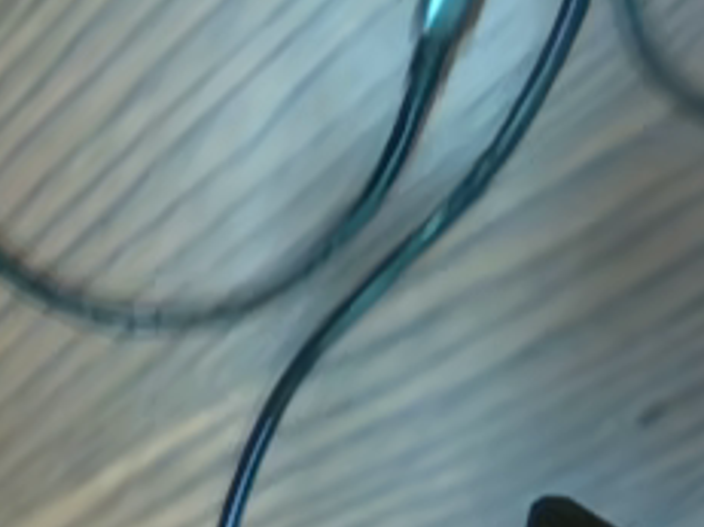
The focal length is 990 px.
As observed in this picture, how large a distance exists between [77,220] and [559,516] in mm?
187

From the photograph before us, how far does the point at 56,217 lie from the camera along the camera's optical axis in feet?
0.84

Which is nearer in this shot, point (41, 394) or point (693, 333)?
point (693, 333)

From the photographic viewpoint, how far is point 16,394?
0.27 metres

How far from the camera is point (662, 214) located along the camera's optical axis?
23.3 cm

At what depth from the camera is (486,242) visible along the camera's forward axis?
24.0 centimetres

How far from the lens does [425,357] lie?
24.7 centimetres

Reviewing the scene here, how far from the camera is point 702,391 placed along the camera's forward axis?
0.780 feet

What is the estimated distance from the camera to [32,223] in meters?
0.26

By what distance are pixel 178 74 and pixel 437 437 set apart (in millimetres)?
109

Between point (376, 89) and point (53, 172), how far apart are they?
8.8cm

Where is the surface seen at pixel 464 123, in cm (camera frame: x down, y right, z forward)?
(-3.3, 2.5, 23.6)

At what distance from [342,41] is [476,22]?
1.21 inches

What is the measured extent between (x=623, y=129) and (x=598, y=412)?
6.4 centimetres

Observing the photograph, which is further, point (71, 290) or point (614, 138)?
point (71, 290)

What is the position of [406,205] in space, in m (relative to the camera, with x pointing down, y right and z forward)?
(-0.014, 0.012, 0.241)

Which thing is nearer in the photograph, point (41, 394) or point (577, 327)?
point (577, 327)

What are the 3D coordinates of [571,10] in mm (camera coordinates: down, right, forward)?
(-56, 47, 228)

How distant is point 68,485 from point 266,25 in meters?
0.14

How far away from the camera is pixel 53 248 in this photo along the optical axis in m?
0.26

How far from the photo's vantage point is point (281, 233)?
24.7 cm
